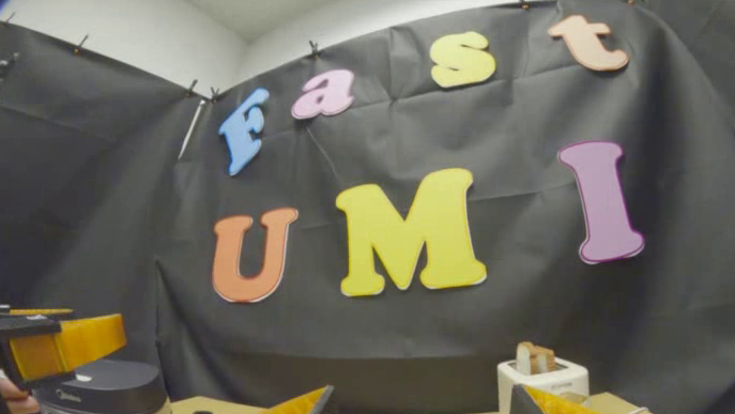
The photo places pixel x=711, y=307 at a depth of 44.4cm.
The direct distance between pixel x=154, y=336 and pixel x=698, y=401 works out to 161.5cm.
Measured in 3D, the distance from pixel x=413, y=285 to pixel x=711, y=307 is 70.1cm.
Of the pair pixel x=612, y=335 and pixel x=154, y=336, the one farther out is pixel x=154, y=336.
